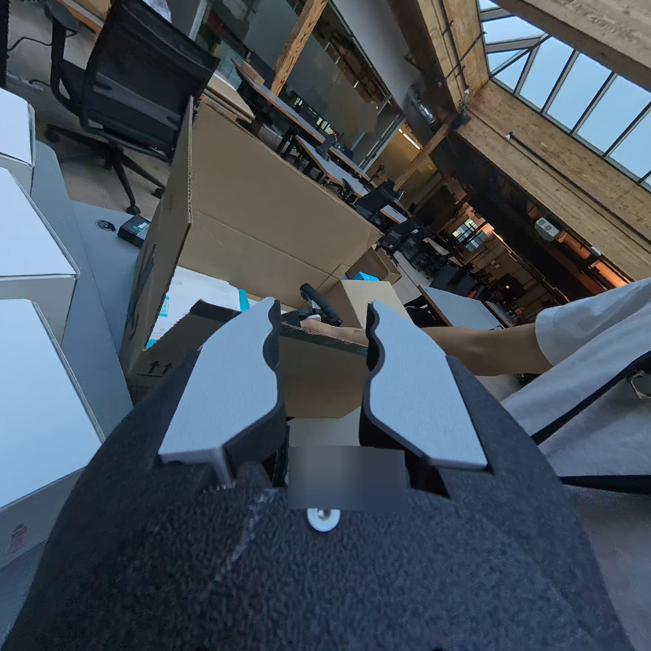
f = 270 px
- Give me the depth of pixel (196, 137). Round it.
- 45 cm.
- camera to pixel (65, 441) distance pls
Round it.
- 13 cm.
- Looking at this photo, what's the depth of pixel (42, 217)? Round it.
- 20 cm.
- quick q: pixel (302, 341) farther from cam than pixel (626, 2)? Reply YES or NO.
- NO.
